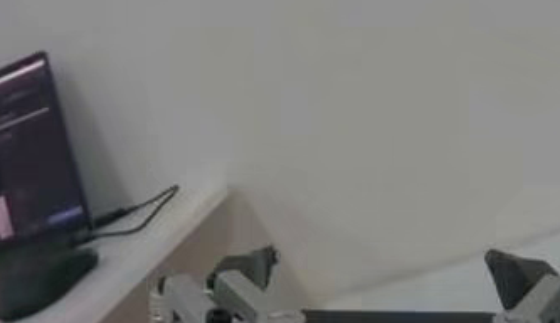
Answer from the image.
Say the depth of the point at (98,36). 78.0 cm
Depth of the point at (374,170) from the viewer? 71.9 cm
Let me know the depth of the point at (121,258). 61.1 cm
depth from camera for the point at (184,249) 83.0 cm
Is the point at (305,147) nearer than 200 cm to the camera or not? Yes
Straight-line distance, the point at (142,244) to the point at (305,147)? 23.6 cm
Let me know the depth of the point at (142,244). 63.1 cm
